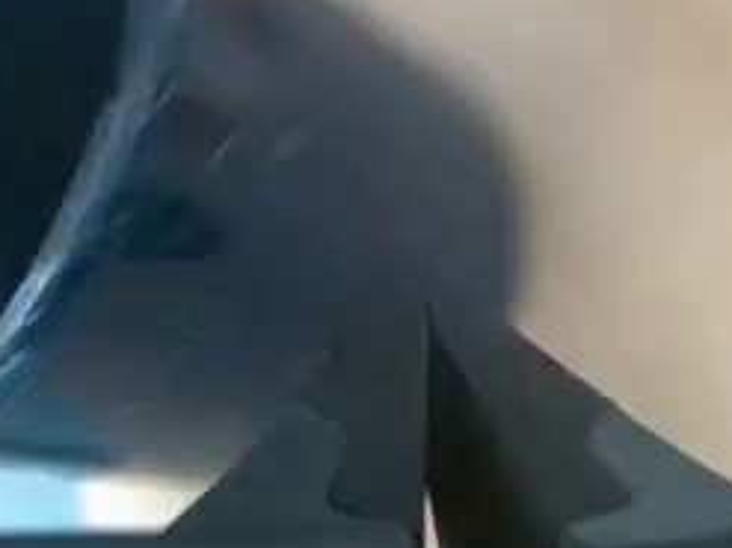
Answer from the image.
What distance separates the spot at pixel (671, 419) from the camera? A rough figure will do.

about 29 cm

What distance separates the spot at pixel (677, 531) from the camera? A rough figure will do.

about 6 cm

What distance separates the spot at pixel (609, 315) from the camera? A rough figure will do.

about 31 cm

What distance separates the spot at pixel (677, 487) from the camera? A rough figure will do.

about 6 cm

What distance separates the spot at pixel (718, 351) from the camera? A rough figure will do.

about 29 cm

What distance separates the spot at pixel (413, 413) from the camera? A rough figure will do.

about 7 cm

